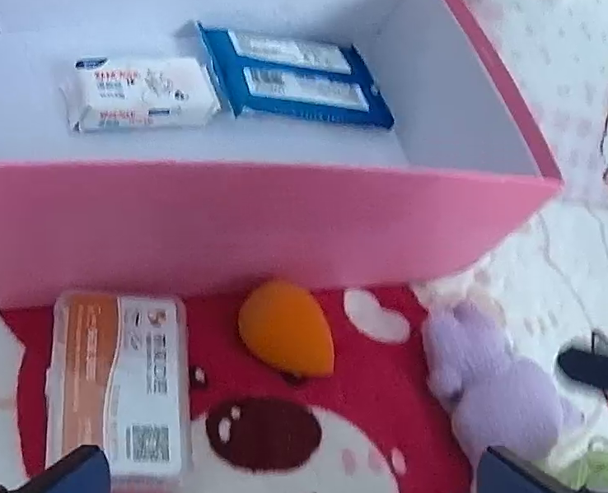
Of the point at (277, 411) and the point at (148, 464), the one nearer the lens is the point at (148, 464).
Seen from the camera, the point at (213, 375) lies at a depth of 289 mm.
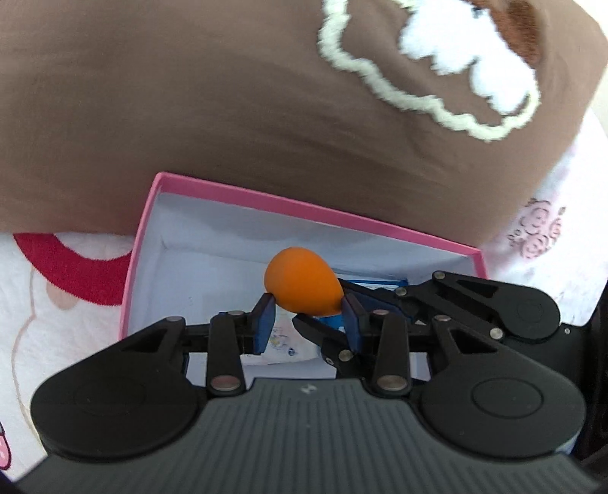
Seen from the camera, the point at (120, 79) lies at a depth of 101 mm.
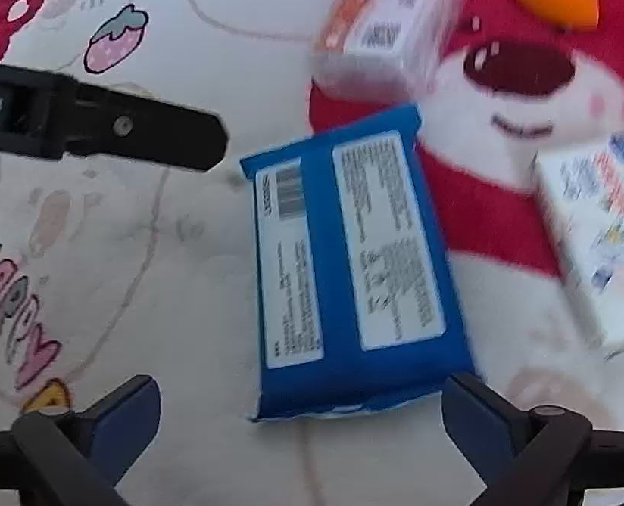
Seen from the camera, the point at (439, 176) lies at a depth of 233 mm.
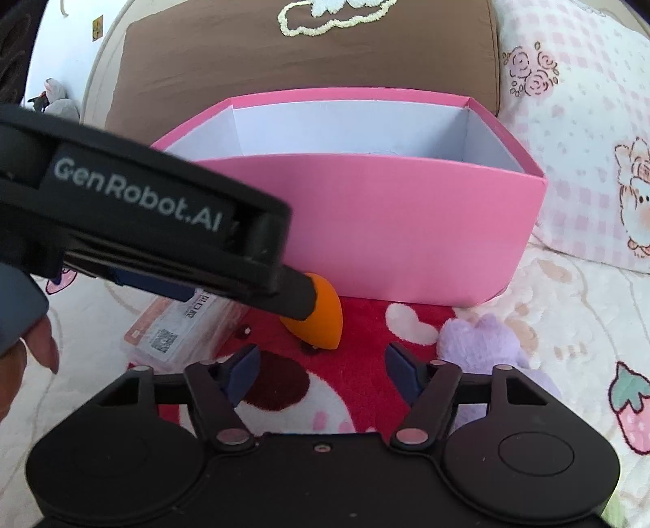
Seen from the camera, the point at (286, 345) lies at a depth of 188 mm.
